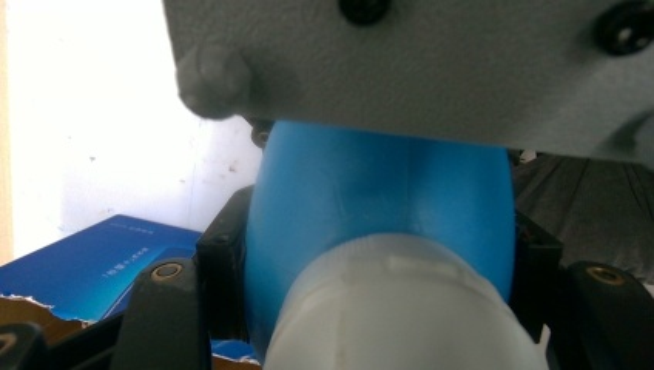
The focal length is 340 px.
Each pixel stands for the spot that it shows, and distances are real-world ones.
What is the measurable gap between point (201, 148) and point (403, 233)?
324 millimetres

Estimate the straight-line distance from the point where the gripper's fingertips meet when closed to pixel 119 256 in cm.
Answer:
27.4

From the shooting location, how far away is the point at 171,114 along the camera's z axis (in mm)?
344

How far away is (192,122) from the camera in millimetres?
345

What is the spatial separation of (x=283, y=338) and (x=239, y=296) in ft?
0.10

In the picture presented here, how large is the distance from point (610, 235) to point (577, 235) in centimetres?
3.1

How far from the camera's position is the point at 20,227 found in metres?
0.39

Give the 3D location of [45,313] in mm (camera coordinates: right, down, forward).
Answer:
(-253, 115, 298)

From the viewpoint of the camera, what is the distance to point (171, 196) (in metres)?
0.37

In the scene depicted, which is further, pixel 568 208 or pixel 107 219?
pixel 568 208

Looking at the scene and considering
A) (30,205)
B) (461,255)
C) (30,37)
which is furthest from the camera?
(30,205)

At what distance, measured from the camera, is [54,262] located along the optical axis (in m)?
0.27

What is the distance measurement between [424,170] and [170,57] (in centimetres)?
33.7

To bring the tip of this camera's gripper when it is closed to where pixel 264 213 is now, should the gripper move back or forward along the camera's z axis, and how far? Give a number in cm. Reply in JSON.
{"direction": "back", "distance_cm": 3.7}

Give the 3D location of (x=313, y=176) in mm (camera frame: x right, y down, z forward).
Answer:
(-3, -2, 71)

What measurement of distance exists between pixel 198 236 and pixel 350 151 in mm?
333

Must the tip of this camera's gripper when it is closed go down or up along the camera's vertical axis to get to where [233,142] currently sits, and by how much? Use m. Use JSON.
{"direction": "up", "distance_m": 0.052}

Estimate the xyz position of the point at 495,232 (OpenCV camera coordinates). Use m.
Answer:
(0.038, 0.010, 0.074)

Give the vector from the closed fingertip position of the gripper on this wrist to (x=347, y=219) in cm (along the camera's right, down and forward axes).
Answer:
(-0.5, -0.1, -4.6)

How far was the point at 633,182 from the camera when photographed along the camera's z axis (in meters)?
0.39

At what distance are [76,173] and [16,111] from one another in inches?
3.36

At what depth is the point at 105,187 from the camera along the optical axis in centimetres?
37.1

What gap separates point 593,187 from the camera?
0.41 meters

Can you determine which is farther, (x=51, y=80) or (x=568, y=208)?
(x=568, y=208)

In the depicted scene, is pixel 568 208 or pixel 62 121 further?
pixel 568 208

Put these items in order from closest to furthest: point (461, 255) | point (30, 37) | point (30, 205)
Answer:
point (461, 255), point (30, 37), point (30, 205)

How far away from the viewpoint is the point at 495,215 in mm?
75
